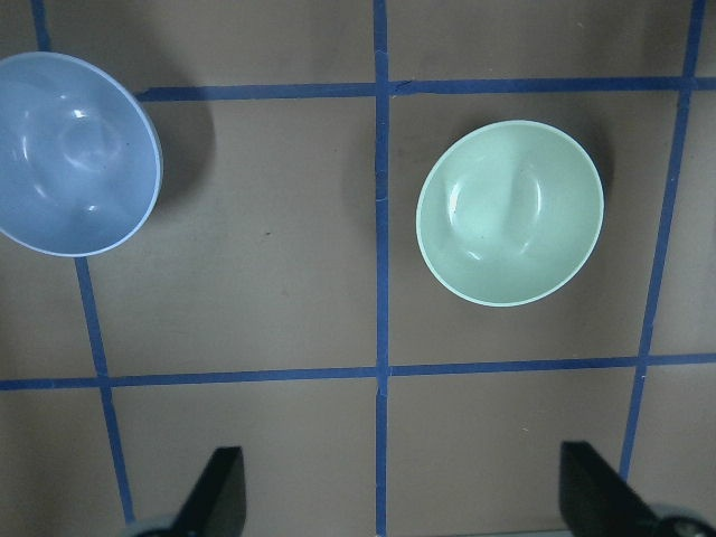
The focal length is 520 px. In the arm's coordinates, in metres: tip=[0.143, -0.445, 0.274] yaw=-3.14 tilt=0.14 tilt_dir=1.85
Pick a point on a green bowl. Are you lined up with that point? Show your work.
Green bowl: pixel (510, 204)
Spot straight below the gripper: (362, 257)
Error right in the image ≈ 0.121 m
Error up in the image ≈ 0.042 m
Image right, in the arm's axes = (cos(yaw), sin(yaw)) = (cos(-3.14), sin(-3.14)) = (-1.000, -0.002)
Image up, in the arm's axes = (-sin(yaw), cos(yaw)) = (0.002, -1.000)
Move = error right × image right + error up × image up = 0.121 × (-1.000, -0.002) + 0.042 × (0.002, -1.000) = (-0.121, -0.042) m
New position = tip + move = (0.143, -0.445) + (-0.121, -0.042) = (0.022, -0.487) m
Distance to move = √((-0.121)² + (-0.042)²) = 0.128 m
Lined up (within 0.02 m)? 0.128 ≥ 0.02, so no
